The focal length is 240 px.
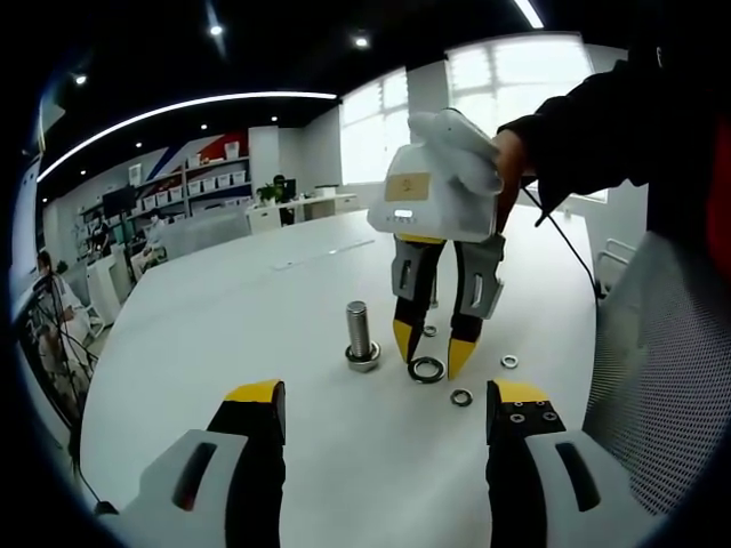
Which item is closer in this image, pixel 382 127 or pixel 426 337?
pixel 426 337

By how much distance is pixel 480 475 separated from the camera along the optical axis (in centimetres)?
11.4

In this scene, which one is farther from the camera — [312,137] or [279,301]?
[312,137]

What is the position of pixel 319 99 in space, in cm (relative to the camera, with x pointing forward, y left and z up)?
(424.6, 134.9, 404.8)

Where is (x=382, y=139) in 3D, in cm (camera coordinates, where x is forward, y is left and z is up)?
(362.7, -5.2, 236.4)

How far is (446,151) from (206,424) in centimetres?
27.7

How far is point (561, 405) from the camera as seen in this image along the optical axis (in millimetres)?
149

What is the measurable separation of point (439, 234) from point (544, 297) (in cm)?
32.5

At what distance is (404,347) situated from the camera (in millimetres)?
222

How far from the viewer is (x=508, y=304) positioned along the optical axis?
323 mm

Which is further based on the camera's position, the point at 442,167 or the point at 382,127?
the point at 382,127

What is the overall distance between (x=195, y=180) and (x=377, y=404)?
5.766 metres

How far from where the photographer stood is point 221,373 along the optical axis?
0.214 metres

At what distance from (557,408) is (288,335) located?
0.311 meters

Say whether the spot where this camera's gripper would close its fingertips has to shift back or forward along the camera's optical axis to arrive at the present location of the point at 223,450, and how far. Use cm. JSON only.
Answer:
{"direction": "back", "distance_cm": 6.6}

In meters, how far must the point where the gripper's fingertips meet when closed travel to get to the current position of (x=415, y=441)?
0.076

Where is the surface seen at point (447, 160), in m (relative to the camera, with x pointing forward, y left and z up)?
(0.107, -0.034, 0.059)

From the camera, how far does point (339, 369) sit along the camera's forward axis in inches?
9.09

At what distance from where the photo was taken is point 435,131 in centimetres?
10.2

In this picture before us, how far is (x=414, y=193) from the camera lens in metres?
0.118

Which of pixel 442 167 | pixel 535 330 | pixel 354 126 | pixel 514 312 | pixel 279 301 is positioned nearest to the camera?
pixel 442 167

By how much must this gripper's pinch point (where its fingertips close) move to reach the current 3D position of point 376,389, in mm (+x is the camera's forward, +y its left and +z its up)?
(88, 6, -42)

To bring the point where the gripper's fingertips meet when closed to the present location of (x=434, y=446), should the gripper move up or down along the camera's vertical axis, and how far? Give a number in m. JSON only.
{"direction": "down", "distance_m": 0.065}

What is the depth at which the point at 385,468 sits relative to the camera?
0.130m

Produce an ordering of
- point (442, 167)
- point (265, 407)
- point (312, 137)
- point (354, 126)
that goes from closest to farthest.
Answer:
point (265, 407) → point (442, 167) → point (354, 126) → point (312, 137)

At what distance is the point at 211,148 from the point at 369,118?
355.7cm

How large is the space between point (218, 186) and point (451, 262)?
18.404 feet
